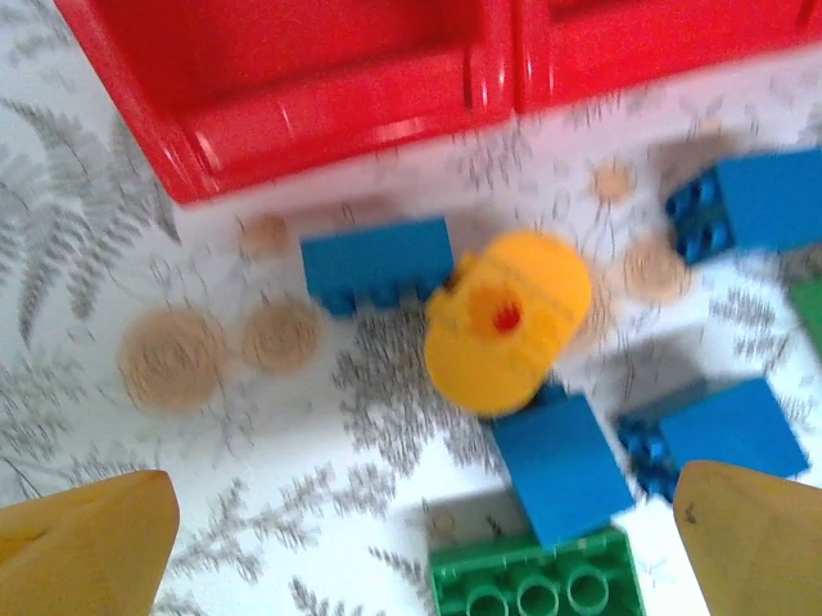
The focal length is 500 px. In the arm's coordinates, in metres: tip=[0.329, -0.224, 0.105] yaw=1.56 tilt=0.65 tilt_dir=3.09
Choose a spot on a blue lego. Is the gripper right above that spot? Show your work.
Blue lego: at (378, 263)
Spot straight below the gripper: (415, 451)
Offset right in the image ≈ -0.012 m
Offset up in the image ≈ 0.062 m
Image right, in the arm's axes = (cos(yaw), sin(yaw)) = (cos(1.56), sin(1.56)) = (0.011, 1.000)
Image up, in the arm's axes = (-sin(yaw), cos(yaw)) = (-1.000, 0.011)
Move = offset right × image right + offset up × image up = -0.012 × (0.011, 1.000) + 0.062 × (-1.000, 0.011) = (-0.062, -0.011) m
Target = tip + move = (0.329, -0.224) + (-0.062, -0.011) = (0.267, -0.235) m
Distance to move = √((-0.062)² + (-0.011)²) = 0.063 m
Lined up (within 0.02 m)? 0.063 ≥ 0.02, so no
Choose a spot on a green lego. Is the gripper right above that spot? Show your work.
Green lego: at (509, 576)
Spot straight below the gripper: (415, 451)
Offset right in the image ≈ 0.030 m
Offset up in the image ≈ -0.039 m
Image right, in the arm's axes = (cos(yaw), sin(yaw)) = (cos(1.56), sin(1.56)) = (0.011, 1.000)
Image up, in the arm's axes = (-sin(yaw), cos(yaw)) = (-1.000, 0.011)
Move = offset right × image right + offset up × image up = 0.030 × (0.011, 1.000) + (-0.039) × (-1.000, 0.011) = (0.039, 0.030) m
Target = tip + move = (0.329, -0.224) + (0.039, 0.030) = (0.368, -0.194) m
Distance to move = √(0.039² + 0.030²) = 0.049 m
Lined up (within 0.02 m)? 0.049 ≥ 0.02, so no
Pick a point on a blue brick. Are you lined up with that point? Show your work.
Blue brick: at (567, 475)
Spot straight below the gripper: (415, 451)
Offset right in the image ≈ 0.045 m
Offset up in the image ≈ -0.005 m
Image right, in the arm's axes = (cos(yaw), sin(yaw)) = (cos(1.56), sin(1.56)) = (0.011, 1.000)
Image up, in the arm's axes = (-sin(yaw), cos(yaw)) = (-1.000, 0.011)
Move = offset right × image right + offset up × image up = 0.045 × (0.011, 1.000) + (-0.005) × (-1.000, 0.011) = (0.005, 0.045) m
Target = tip + move = (0.329, -0.224) + (0.005, 0.045) = (0.334, -0.179) m
Distance to move = √(0.005² + 0.045²) = 0.045 m
Lined up (within 0.02 m)? 0.045 ≥ 0.02, so no
